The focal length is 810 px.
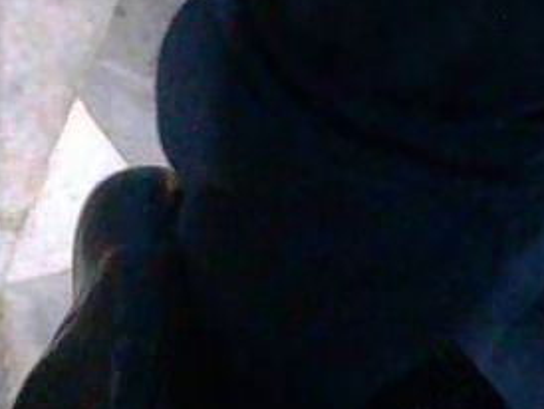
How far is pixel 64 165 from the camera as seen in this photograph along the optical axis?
0.74m

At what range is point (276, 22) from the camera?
61 millimetres

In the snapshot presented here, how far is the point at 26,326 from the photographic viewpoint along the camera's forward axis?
27.32 inches

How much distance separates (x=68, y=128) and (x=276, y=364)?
725 millimetres

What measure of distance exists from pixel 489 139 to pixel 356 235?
0.01 meters

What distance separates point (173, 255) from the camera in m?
0.07

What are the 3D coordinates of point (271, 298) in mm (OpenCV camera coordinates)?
(0, 7, 63)

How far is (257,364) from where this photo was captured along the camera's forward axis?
6.5cm

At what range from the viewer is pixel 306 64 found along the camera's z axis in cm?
6.1

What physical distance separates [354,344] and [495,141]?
0.02 m

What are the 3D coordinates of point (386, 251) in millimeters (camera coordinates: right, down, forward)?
(8, 4, 62)

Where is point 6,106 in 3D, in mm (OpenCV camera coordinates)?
(-251, -93, 740)

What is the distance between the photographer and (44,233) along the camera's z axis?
0.72 meters

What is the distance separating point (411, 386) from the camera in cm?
6.4

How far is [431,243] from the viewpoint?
0.207ft

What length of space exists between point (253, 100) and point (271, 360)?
2.1 centimetres
